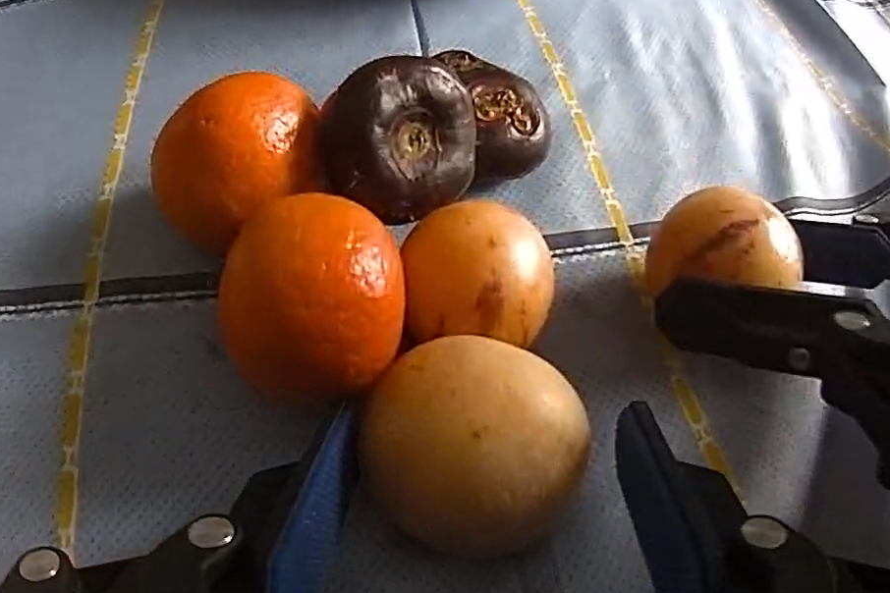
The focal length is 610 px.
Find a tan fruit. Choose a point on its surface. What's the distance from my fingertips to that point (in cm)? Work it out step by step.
Where the fingertips would meet: pixel (487, 426), depth ~ 13.1 cm
Tan fruit: pixel (473, 444), depth ~ 10.3 cm
Ahead = object depth - fingertip depth = 10.3 - 13.1 = -2.8 cm
Right of the fingertips ~ -0.2 cm
Down from the fingertips ~ -0.4 cm
Distance = sqrt(ahead**2 + right**2 + down**2) = sqrt((-2.8)**2 + (-0.2)**2 + (-0.4)**2) = 2.8 cm
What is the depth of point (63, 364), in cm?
12.6
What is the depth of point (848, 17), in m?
0.33
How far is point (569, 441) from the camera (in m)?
0.11
